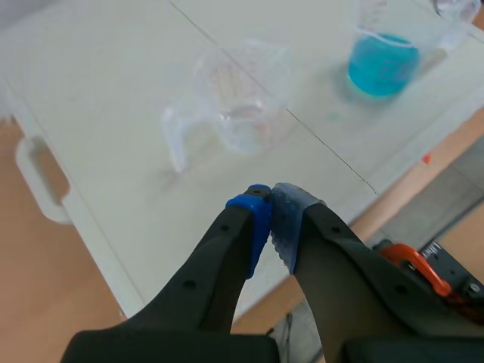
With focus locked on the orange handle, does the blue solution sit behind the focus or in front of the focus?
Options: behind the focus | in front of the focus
in front of the focus

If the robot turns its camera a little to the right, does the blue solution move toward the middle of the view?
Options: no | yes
yes

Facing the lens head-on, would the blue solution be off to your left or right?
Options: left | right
left

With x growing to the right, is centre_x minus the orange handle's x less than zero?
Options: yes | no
yes

